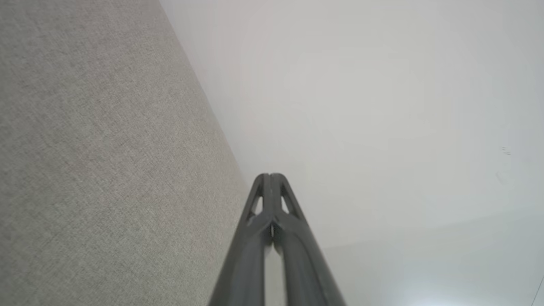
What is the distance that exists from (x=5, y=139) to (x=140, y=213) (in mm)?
96

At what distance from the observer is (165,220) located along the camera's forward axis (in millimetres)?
219

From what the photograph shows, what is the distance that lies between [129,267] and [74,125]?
0.11m

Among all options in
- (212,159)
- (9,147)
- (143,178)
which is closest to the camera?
(9,147)

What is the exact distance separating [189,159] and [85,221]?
0.12 meters

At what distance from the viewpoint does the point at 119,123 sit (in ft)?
0.67

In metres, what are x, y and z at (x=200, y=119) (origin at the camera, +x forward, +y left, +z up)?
(0.321, 0.091, 0.042)

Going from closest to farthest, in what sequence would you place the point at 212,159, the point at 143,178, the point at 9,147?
the point at 9,147 → the point at 143,178 → the point at 212,159

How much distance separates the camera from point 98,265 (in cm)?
16.2

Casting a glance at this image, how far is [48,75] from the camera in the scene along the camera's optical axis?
6.37 inches

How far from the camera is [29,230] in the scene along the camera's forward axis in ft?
0.44

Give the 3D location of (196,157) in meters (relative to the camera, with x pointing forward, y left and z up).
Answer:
(0.287, 0.085, -0.005)

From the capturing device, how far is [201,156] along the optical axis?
0.970 ft

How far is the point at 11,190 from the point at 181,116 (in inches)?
6.72

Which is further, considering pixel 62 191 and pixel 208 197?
pixel 208 197

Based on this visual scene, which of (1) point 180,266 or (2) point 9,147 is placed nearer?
(2) point 9,147

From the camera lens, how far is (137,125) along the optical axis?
0.720 feet

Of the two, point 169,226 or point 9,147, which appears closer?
point 9,147

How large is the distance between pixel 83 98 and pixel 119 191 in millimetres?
73

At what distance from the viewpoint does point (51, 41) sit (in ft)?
0.56

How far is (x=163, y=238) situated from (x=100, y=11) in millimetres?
211

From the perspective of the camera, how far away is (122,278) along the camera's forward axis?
17.4 centimetres

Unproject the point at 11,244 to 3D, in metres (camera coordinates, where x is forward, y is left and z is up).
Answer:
(0.125, 0.134, -0.048)
